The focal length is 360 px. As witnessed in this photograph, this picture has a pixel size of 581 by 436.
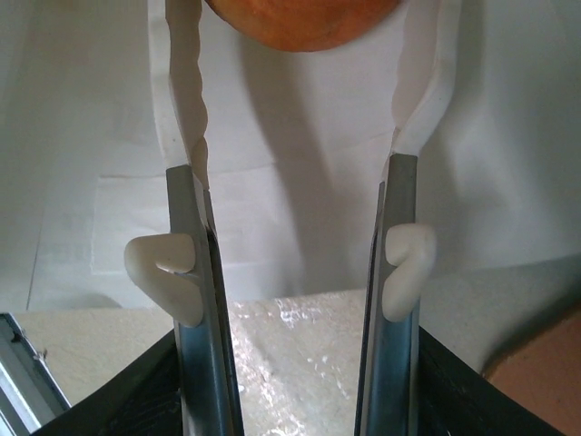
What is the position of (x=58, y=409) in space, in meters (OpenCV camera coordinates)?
(-0.140, 0.116, 0.212)

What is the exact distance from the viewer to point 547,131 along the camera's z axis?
17.2 centimetres

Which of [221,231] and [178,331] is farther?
[221,231]

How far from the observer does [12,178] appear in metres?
0.21

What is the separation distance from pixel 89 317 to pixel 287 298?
4.55 inches

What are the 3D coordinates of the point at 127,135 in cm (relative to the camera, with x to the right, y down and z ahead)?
(-9.2, -4.5, 20.0)

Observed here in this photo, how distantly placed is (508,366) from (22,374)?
0.893ft

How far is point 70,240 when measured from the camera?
0.20m

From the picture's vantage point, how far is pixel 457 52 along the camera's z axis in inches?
6.81

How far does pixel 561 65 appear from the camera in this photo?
17.2 cm

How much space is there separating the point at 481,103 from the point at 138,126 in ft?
0.60

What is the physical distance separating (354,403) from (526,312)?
3.87 inches

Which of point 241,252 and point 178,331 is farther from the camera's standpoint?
point 241,252

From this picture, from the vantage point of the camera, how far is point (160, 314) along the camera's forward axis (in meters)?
0.20

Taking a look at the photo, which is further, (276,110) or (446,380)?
(276,110)

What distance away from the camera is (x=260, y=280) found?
0.627ft

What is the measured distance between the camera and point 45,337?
0.21m
